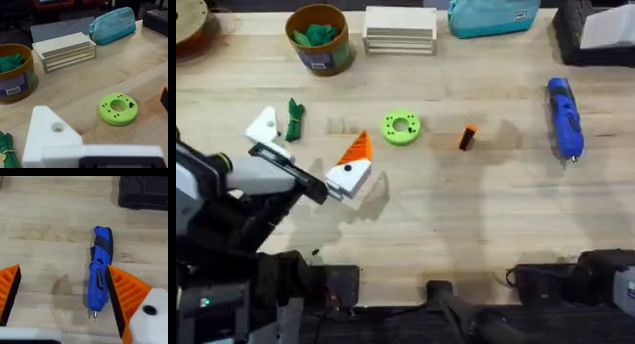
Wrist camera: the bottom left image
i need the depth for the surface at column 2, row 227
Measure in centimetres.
Around 47.2 centimetres
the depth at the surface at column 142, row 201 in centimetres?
Around 47.1 centimetres
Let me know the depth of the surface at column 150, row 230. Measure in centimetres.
Around 50.2 centimetres
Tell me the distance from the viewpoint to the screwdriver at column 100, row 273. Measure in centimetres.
Around 42.8 centimetres
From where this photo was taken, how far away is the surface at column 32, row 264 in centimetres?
Around 46.2 centimetres
